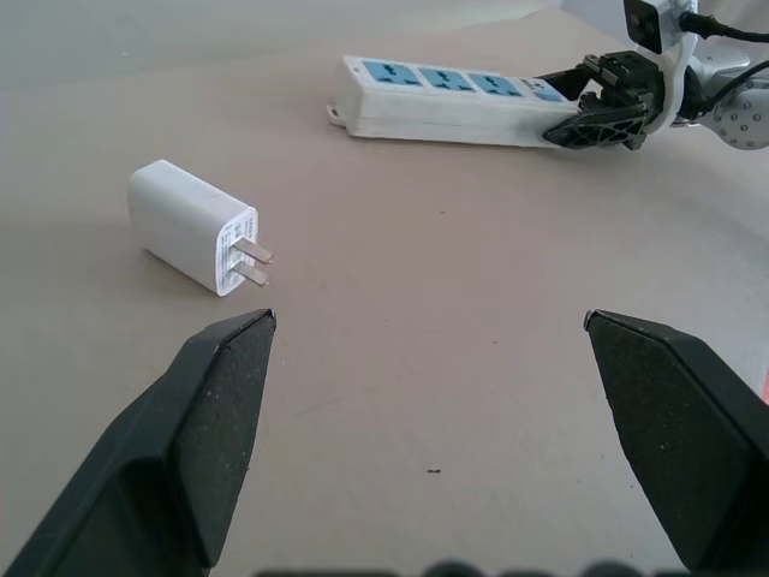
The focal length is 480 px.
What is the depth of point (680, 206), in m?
0.385
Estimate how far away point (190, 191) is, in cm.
18.9
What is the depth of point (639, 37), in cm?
34.5
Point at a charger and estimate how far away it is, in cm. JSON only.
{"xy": [194, 244], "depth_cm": 19.2}
